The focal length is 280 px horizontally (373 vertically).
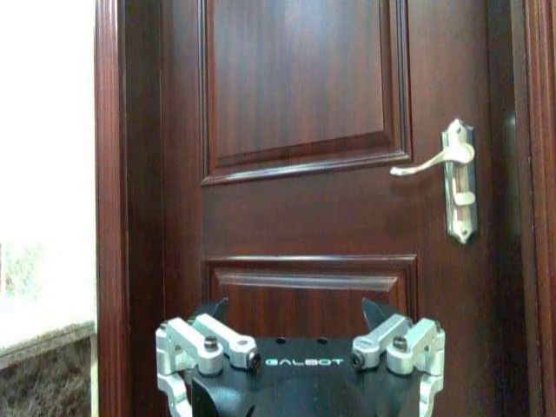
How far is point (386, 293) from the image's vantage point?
500 mm

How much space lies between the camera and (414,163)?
488 millimetres

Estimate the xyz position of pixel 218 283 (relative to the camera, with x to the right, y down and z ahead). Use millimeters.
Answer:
(-143, 117, 634)

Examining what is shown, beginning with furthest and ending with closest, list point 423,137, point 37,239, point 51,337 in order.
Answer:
point 37,239
point 51,337
point 423,137

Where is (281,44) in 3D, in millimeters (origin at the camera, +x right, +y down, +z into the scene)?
(-1, -264, 586)

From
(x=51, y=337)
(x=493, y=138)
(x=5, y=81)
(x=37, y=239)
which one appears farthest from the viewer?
(x=5, y=81)

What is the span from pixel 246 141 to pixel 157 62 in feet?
0.964

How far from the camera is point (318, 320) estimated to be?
0.547 m

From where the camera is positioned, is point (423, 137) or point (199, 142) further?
point (199, 142)

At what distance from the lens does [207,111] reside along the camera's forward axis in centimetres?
65.5

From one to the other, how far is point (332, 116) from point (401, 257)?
232 millimetres

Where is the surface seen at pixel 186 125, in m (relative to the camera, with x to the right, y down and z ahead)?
(-0.231, -0.160, 0.677)

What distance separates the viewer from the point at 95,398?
0.637 metres

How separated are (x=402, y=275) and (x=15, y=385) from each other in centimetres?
69.7

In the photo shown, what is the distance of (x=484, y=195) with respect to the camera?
0.441m

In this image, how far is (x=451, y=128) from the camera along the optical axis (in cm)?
46.3

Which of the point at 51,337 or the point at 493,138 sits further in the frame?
the point at 51,337

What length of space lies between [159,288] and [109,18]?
0.467 m

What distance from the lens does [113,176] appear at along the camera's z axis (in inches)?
23.75

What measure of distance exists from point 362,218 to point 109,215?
0.526 metres

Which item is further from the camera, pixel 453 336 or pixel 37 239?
pixel 37 239

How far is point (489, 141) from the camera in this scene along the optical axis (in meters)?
0.439

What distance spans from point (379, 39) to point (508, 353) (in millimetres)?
426
